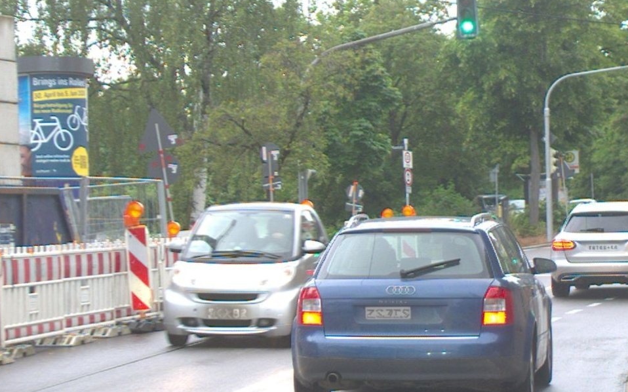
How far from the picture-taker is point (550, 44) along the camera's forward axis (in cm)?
7845

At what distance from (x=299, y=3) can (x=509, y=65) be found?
22.1m

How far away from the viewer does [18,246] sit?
24573 millimetres

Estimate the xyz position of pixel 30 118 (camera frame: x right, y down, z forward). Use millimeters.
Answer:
(-4016, -1091, 31780)

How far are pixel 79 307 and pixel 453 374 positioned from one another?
1024 cm

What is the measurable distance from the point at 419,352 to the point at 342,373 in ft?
1.79

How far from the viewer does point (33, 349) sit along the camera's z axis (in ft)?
73.9

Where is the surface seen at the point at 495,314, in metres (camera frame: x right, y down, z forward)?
(1.21, 0.79, 15.02)

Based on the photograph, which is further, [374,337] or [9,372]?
[9,372]

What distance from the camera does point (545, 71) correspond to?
78228 mm

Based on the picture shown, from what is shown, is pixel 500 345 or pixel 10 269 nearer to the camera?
pixel 500 345

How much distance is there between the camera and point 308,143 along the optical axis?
47.2 m

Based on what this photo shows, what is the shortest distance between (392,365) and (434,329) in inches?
14.7

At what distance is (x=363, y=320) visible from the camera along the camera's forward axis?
15.1m

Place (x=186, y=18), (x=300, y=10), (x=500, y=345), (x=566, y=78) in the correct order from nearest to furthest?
(x=500, y=345)
(x=186, y=18)
(x=300, y=10)
(x=566, y=78)

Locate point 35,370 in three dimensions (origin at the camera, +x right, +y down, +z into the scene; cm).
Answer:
(-254, 159, 2043)

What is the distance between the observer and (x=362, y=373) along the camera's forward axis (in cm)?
1508

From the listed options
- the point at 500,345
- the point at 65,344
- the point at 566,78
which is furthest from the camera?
the point at 566,78

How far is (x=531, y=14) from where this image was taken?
79362mm

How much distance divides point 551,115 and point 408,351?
6464cm

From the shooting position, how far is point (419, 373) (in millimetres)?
14981

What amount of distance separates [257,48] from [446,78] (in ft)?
81.3
